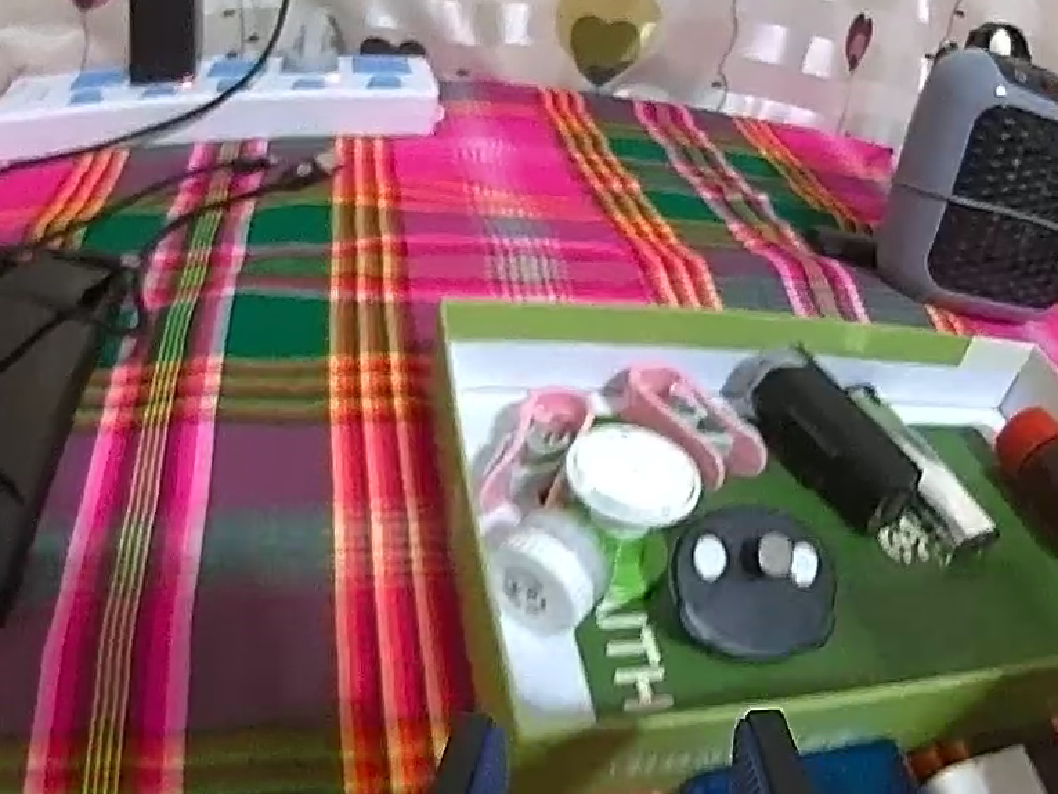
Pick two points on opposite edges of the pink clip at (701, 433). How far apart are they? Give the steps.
True span ~ 5.2 cm
Endpoints: (623, 371), (754, 475)
Apparent span = sqrt((754 - 623)**2 + (475 - 371)**2) = 167 px
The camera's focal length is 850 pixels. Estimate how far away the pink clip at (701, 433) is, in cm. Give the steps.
Depth = focal length * true span / apparent span = 850 * 5.2 / 167 = 26.5 cm
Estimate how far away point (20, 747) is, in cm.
15.3
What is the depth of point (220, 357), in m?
0.253
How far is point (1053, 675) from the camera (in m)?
0.197
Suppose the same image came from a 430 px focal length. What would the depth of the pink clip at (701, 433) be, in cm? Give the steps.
Depth = focal length * true span / apparent span = 430 * 5.2 / 167 = 13.4 cm
